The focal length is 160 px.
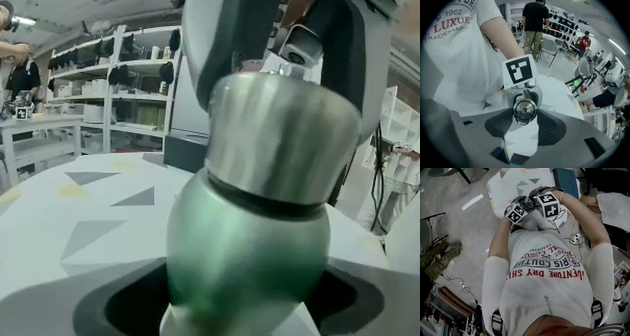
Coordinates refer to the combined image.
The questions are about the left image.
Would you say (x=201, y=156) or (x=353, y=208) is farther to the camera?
(x=353, y=208)

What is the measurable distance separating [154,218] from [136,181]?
0.365 ft

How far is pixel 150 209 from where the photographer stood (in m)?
0.20

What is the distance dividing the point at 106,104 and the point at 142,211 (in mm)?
2450

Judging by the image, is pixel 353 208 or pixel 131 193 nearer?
pixel 131 193

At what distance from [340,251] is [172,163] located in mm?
359

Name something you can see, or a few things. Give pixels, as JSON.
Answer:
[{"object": "cup", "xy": [247, 252]}]

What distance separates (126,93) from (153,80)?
603mm

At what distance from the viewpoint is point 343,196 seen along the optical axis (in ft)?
6.19

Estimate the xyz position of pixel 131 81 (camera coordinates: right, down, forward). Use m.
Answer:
(-1.341, -1.455, 2.414)

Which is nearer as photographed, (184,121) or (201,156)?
(201,156)

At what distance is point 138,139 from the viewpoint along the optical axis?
8.801 feet

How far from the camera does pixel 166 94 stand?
71.96 inches

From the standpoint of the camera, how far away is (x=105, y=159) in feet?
1.15

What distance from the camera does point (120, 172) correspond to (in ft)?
0.96

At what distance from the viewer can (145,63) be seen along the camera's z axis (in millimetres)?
1720

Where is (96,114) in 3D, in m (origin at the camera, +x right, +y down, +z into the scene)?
(-1.737, -0.832, 2.134)

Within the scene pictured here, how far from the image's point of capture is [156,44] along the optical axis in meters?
1.92
